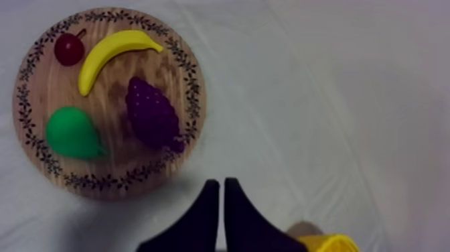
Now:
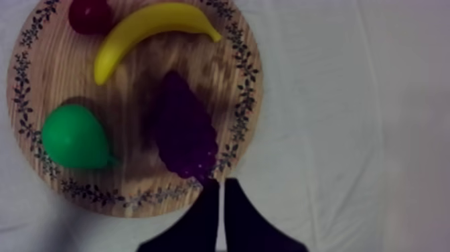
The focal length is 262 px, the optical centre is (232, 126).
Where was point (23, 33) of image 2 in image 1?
[21, 71]
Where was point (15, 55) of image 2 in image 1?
[17, 87]
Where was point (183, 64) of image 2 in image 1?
[140, 72]
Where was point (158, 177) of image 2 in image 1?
[140, 158]
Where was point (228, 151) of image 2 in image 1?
[189, 126]
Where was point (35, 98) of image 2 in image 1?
[36, 116]
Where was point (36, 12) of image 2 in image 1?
[29, 56]
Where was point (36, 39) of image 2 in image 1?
[31, 74]
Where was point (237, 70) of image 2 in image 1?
[180, 68]
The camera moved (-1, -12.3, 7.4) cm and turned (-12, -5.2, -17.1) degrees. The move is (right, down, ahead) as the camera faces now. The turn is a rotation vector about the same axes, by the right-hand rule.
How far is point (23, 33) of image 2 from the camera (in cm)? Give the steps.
Same point in image 1: (21, 71)
Lens distortion: too large to triangulate
Estimated depth ~ 20.7 cm
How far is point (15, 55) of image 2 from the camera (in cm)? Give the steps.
Same point in image 1: (17, 87)
Lens distortion: too large to triangulate
Estimated depth ~ 20.6 cm
